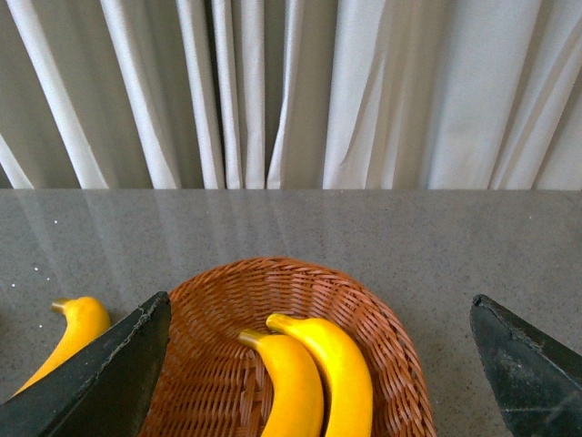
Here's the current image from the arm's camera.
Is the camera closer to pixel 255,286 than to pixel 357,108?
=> Yes
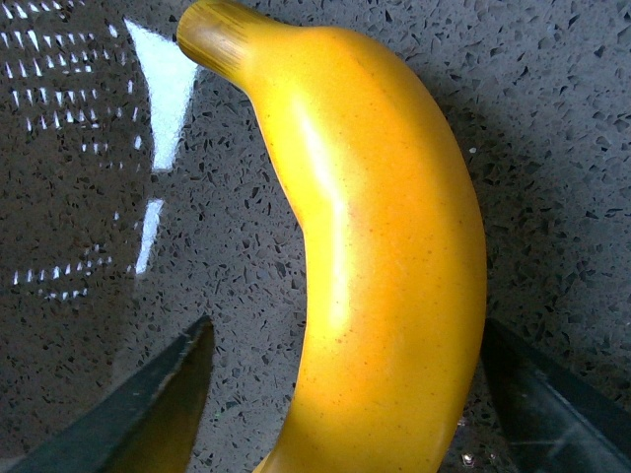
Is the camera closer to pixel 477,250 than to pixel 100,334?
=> Yes
